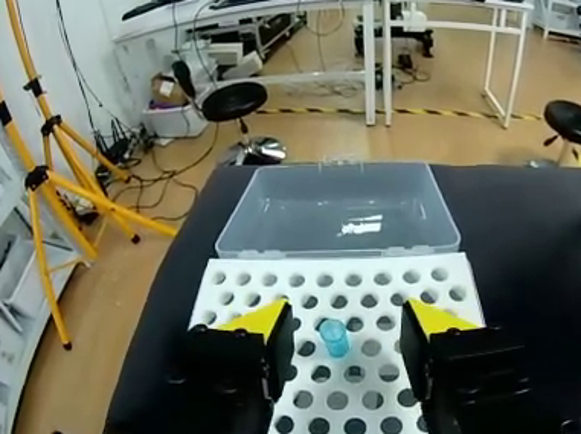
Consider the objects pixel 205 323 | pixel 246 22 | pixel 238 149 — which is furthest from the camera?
pixel 246 22

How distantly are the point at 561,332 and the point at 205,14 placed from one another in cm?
175.7

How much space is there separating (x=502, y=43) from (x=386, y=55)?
2254mm

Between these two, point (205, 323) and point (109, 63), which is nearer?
point (205, 323)

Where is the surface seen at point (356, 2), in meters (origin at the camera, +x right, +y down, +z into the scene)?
(0.262, -0.957, 1.194)

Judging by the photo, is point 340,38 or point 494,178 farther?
point 340,38

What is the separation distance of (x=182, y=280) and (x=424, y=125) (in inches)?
67.64

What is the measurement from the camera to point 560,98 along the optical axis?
64.77 inches

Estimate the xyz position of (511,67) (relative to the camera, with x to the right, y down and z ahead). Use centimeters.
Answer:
(184.0, -124.8, 205.1)

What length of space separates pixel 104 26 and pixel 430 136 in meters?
2.265

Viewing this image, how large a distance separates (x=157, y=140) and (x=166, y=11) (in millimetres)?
865

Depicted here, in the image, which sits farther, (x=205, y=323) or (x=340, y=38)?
(x=340, y=38)

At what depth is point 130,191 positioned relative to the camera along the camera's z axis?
1707 millimetres

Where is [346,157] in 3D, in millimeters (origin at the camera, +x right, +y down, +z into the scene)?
(275, -291, 1553)

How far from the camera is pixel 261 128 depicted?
188.5 cm

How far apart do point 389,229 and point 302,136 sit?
1.604m

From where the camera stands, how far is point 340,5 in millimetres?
1224

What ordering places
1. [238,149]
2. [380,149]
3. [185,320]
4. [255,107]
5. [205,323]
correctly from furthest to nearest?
[238,149] > [380,149] > [255,107] > [185,320] > [205,323]

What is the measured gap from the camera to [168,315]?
0.723ft

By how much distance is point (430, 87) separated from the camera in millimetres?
1945

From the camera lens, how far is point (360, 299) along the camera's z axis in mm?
136

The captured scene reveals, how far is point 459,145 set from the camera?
4.813ft

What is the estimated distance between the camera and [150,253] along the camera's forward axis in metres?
1.372
